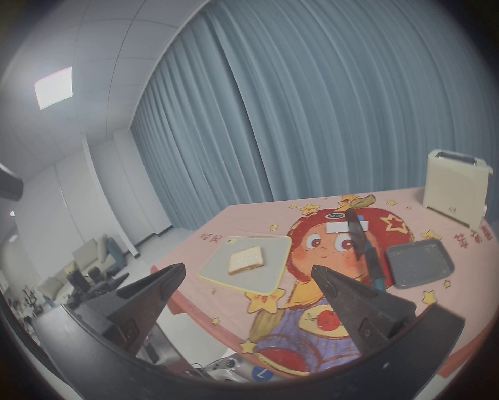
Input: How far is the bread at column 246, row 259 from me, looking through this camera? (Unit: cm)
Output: 35.5 cm, roughly.
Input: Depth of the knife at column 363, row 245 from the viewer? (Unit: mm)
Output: 211 mm from the camera.
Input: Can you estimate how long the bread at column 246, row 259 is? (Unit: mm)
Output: 99 mm or so.
